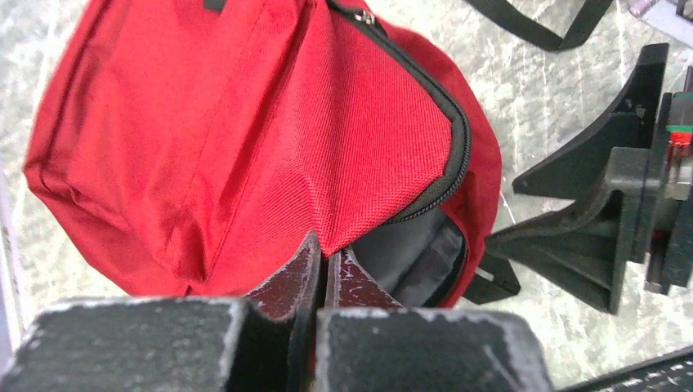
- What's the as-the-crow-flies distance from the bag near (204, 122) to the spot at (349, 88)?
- about 0.154 meters
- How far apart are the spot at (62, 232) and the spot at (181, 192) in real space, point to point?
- about 0.213 meters
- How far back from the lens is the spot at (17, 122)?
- about 0.409 meters
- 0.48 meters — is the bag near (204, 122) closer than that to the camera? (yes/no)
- yes
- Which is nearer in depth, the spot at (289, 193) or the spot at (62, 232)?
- the spot at (289, 193)
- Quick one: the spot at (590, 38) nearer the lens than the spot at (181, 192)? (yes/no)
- no
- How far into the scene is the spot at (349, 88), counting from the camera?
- about 0.155 meters
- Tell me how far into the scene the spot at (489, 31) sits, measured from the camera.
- about 0.369 meters
